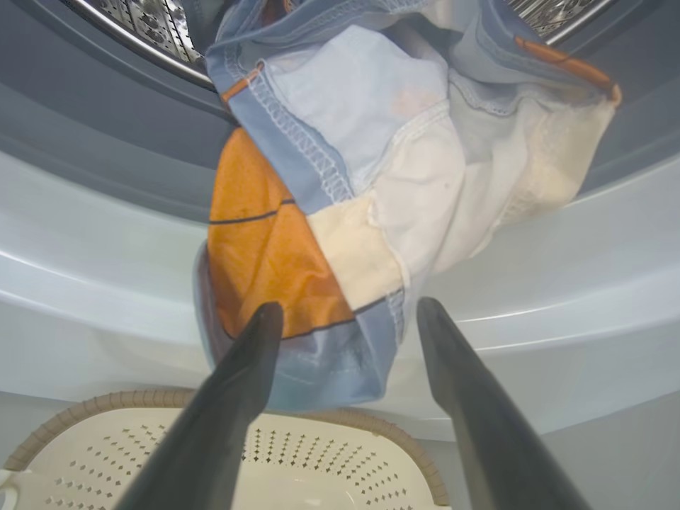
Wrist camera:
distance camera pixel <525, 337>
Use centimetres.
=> 16.8
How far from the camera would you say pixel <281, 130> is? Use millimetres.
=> 113
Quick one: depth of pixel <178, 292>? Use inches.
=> 7.2
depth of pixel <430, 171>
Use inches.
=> 4.2
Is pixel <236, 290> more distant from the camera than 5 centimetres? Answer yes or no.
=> Yes
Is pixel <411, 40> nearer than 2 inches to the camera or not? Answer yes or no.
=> No
